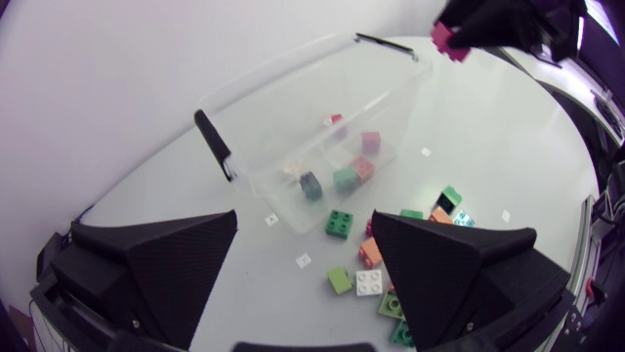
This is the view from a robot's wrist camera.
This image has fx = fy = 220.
1. How far does the black handle @ (x=216, y=147) lie from the point of view of this shot? Use m. A rough figure will do.
0.19
2. Taking depth into account, what's the distance between the black handle @ (x=216, y=147) and the point at (x=243, y=261)? Use m. A rough figure will do.
0.19
3. Which has more distance from the camera: the point at (x=243, y=261) or the point at (x=403, y=325)?
point at (x=243, y=261)
4. what is distance of the point at (x=365, y=97) to the camera
Use m. A rough figure will do.
0.39
5. Less than 0.3 meters between the lens and the point at (x=267, y=194)? Reply YES or NO.
YES.
6. what is distance of the point at (x=261, y=221) to the camera
Use m. A rough figure will do.
0.34
7. I'd like the distance from the camera to the point at (x=172, y=110). Use m. A rough figure will do.
0.50
